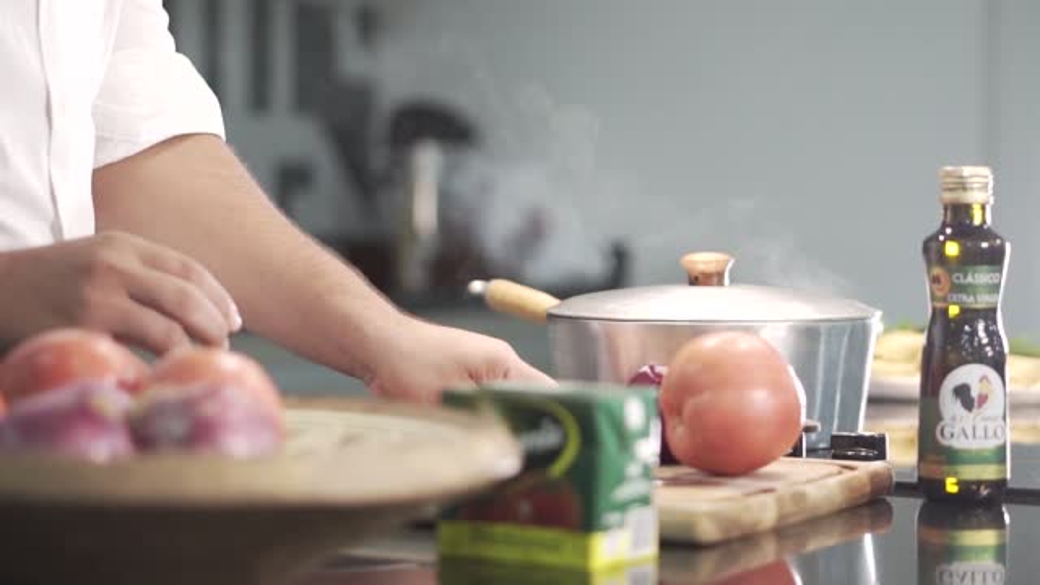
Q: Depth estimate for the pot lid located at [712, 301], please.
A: 1.95 m
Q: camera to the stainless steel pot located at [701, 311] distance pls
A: 1.94 m
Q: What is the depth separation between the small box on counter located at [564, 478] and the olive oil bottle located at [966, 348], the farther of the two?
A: 0.33 m
